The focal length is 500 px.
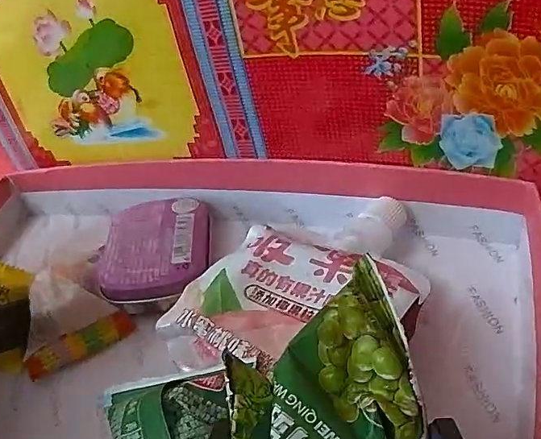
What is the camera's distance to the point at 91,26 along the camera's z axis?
0.190 meters

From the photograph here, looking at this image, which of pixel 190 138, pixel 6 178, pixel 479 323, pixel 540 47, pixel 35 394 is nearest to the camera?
pixel 540 47

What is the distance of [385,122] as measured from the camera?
0.587ft

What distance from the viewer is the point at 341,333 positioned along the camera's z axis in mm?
109

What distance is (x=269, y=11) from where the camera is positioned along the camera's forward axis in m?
0.163

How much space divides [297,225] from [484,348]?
99 millimetres

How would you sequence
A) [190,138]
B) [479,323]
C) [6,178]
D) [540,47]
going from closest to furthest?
[540,47]
[479,323]
[190,138]
[6,178]

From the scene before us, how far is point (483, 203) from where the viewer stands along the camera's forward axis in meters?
0.181

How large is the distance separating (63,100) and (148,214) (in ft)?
0.243

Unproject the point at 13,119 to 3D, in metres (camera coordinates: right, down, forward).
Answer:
(-0.144, -0.060, 0.246)

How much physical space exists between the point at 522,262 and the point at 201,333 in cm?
11.9

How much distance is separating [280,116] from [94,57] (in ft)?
0.289

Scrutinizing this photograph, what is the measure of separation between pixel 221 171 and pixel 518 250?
0.131 metres

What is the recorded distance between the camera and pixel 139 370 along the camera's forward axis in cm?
18.1

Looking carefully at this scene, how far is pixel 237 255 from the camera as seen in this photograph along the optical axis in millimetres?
170

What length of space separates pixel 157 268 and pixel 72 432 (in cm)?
7.3

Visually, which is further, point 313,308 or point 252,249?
point 252,249

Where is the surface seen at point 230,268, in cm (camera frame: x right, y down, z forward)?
(-1.3, 1.6, 16.6)

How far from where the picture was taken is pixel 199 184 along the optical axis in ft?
0.751

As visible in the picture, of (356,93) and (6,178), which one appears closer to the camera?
(356,93)

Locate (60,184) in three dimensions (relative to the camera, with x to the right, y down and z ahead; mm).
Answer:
(-117, -23, 258)

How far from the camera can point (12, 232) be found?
0.889 ft

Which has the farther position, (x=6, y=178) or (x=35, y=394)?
(x=6, y=178)
